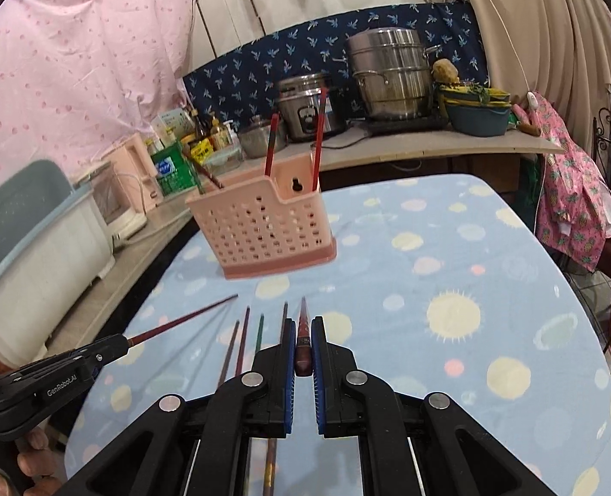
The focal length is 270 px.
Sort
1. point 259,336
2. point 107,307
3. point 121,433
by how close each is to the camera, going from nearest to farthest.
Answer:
point 121,433 → point 259,336 → point 107,307

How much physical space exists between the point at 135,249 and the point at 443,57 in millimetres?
1307

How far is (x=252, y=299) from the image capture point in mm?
360

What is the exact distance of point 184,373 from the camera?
28.0 centimetres

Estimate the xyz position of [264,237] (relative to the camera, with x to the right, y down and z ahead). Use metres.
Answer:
(-0.056, -0.015, 0.367)

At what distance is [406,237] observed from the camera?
1.236 ft

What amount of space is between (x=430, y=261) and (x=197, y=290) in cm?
36.3

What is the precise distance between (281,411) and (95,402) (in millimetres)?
407

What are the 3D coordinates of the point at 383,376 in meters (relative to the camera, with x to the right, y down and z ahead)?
(0.072, 0.118, 0.218)

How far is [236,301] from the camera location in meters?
0.37

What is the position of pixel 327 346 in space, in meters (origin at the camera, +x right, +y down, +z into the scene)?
(0.008, 0.037, 0.096)

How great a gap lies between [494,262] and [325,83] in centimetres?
86.5

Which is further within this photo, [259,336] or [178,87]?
[178,87]

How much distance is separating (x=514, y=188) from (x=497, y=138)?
204 millimetres

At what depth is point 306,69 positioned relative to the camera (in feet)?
3.29

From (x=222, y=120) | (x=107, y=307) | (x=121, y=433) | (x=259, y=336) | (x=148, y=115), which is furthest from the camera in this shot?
(x=222, y=120)

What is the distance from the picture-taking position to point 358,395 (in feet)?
0.23

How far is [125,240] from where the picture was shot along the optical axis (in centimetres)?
53.9

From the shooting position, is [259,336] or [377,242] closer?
[259,336]

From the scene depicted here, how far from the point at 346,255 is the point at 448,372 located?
225mm

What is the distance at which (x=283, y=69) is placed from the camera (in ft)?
3.34

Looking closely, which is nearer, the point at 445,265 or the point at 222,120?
the point at 445,265

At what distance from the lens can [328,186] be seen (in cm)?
73.6
